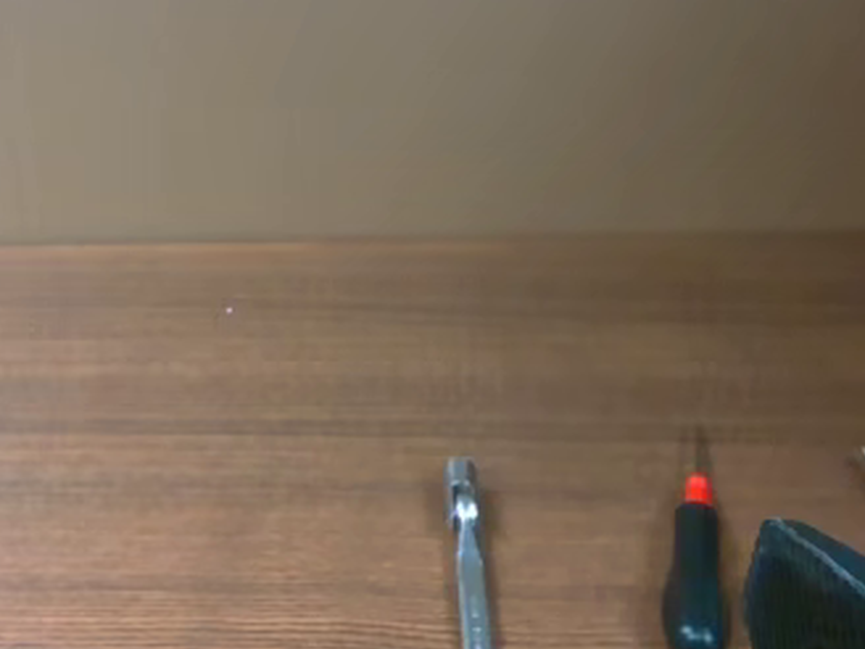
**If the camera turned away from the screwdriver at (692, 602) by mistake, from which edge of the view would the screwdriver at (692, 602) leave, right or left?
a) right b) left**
a

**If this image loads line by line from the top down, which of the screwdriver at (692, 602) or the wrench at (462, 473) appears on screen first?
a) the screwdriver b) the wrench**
b

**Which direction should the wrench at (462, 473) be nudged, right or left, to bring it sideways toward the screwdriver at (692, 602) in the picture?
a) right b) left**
a

